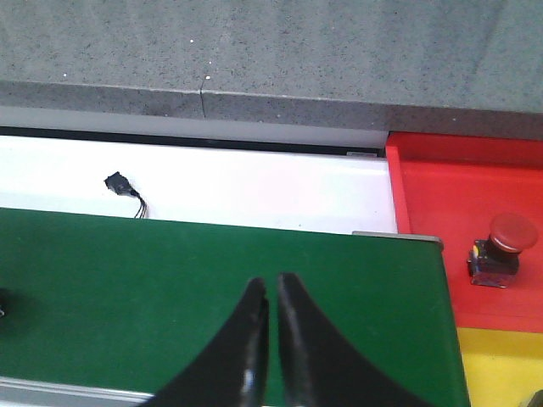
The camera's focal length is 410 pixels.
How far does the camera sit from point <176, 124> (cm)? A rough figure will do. approx. 53 cm
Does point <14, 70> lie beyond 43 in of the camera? no
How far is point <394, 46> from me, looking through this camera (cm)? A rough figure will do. approx. 52 cm
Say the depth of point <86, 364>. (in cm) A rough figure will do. approx. 30 cm
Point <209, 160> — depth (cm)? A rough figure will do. approx. 53 cm
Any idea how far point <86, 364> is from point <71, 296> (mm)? approx. 60 mm
